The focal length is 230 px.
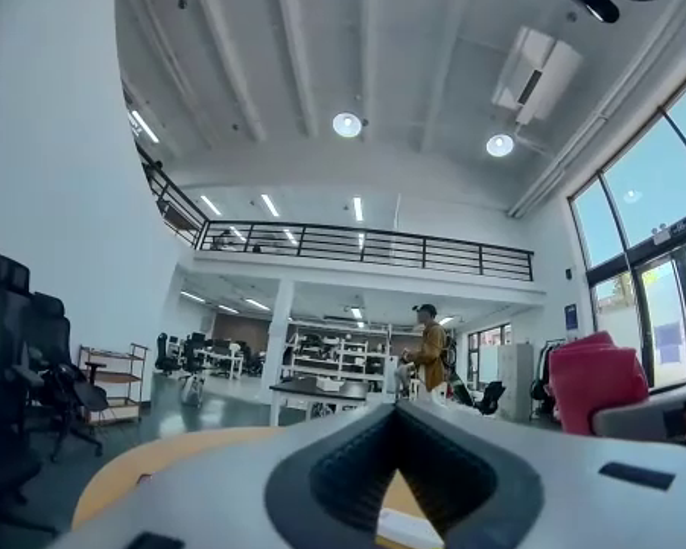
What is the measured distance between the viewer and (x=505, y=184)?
4.45 metres

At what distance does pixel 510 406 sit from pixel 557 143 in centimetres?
538.6

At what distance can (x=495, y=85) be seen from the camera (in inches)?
110.50

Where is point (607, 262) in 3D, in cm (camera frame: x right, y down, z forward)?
(430.8, -29.1, 227.2)

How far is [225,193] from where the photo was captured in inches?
208.88

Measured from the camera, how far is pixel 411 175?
15.160 feet

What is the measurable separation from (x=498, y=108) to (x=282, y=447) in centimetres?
523.5

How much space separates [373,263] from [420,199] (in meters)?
2.07

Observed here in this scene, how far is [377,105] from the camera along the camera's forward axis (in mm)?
3920

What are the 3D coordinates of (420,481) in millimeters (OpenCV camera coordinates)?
(29, 90, 73)

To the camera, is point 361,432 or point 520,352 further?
point 520,352

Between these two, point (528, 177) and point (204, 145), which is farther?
point (204, 145)

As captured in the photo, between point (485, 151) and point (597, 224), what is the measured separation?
275.7 cm

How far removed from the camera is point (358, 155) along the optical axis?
187.17 inches

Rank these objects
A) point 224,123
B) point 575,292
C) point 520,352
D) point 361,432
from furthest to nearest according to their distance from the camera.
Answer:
point 224,123 > point 520,352 > point 575,292 > point 361,432

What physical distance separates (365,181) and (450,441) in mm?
5033

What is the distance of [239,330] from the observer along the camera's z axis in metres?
5.90

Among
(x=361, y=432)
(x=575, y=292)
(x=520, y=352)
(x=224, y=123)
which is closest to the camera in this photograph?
(x=361, y=432)

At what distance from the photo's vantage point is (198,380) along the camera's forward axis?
2.94 m

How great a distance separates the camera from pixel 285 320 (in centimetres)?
392.1

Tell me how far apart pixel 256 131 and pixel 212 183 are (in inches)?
57.86

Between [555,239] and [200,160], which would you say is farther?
[200,160]

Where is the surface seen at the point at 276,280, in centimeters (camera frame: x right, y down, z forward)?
(-118.9, 10.2, 413.4)
